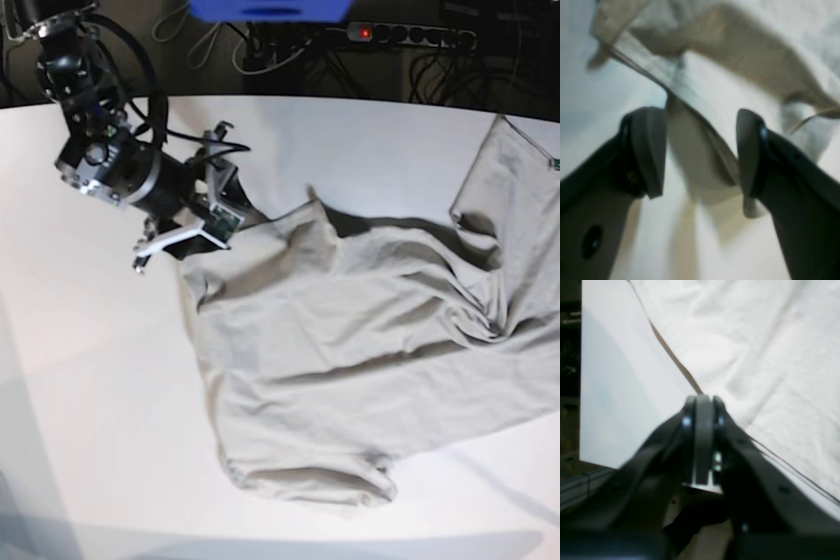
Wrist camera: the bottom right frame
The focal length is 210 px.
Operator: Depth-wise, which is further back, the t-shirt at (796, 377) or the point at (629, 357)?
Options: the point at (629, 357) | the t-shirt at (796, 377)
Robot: the point at (629, 357)
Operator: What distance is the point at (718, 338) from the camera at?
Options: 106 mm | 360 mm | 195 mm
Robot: 195 mm
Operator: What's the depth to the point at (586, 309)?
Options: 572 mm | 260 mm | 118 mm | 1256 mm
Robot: 260 mm
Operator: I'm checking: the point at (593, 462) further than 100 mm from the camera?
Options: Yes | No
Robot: Yes
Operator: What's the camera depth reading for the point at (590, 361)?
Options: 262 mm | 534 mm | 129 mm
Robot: 262 mm
